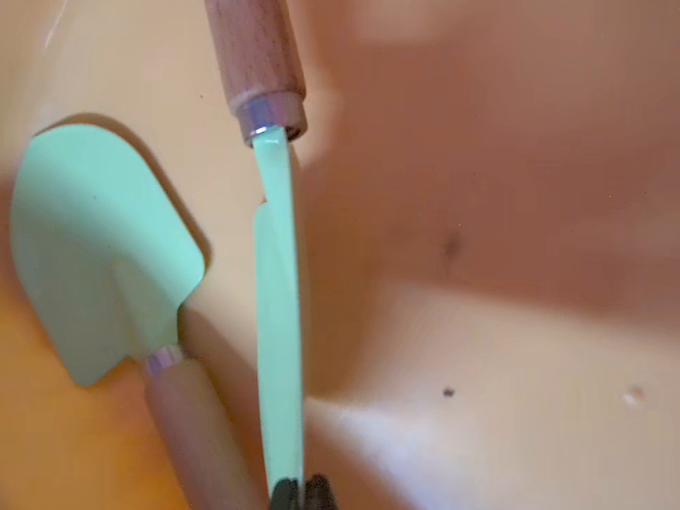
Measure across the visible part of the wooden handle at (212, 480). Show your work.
Real size ≈ 2.2 cm
Opposite edges: (184, 492), (246, 466)
Apparent size = √((246 - 184)² + (492 - 466)²) = 67 px
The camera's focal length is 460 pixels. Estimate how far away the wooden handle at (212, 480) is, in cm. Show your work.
Distance = focal length × real size / apparent size = 460 × 2.2 / 67 = 15.1 cm
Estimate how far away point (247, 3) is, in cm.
10.7
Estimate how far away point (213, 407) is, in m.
0.152
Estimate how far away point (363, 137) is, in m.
0.144
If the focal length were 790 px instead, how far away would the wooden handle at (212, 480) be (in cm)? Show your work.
Distance = focal length × real size / apparent size = 790 × 2.2 / 67 = 25.9 cm
